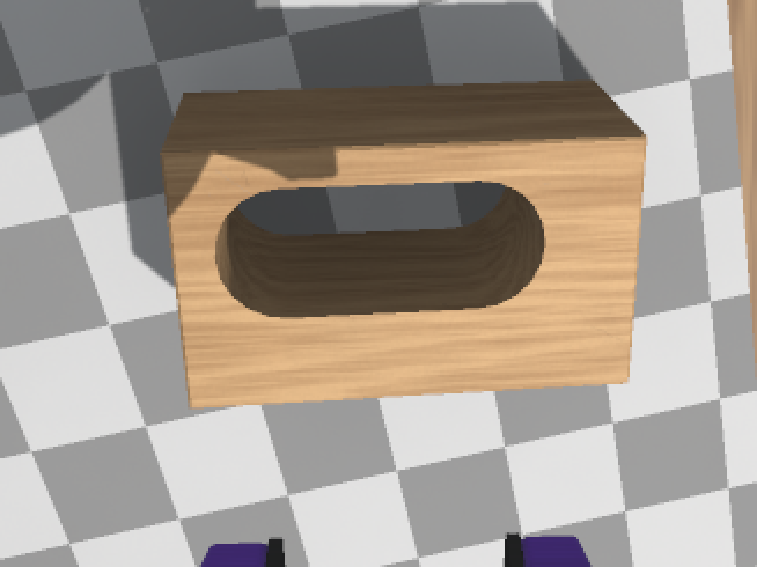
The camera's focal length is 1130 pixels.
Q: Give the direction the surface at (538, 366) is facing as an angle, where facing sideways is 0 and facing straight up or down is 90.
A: approx. 90 deg
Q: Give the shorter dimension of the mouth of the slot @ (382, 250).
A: approx. 0.9 inches
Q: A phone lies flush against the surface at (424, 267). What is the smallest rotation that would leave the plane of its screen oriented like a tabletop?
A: approx. 90 deg
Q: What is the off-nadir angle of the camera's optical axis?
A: approx. 24 deg
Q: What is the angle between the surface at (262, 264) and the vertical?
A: approx. 0 deg
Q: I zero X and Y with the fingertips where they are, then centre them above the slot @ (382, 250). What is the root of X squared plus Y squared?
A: approx. 0.4 inches
